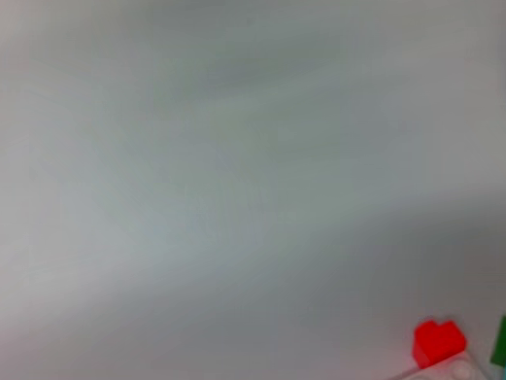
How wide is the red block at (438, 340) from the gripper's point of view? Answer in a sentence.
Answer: It measures about 0.019 meters.
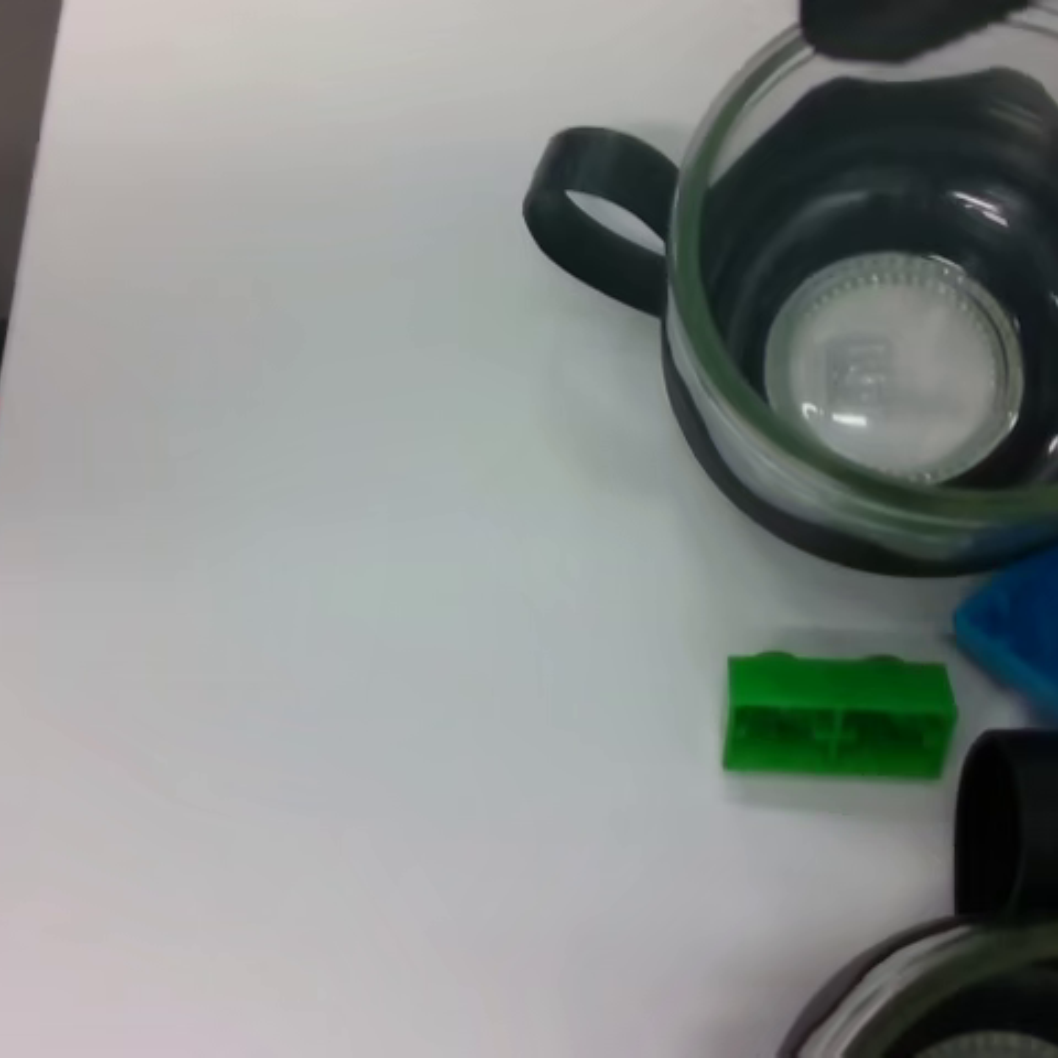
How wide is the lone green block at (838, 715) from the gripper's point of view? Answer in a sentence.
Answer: It measures about 0.018 meters.
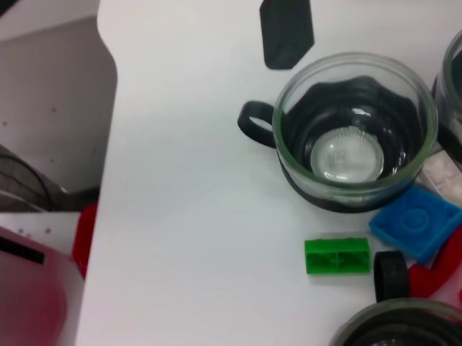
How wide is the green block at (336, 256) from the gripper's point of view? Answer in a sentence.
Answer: It measures about 0.018 meters.
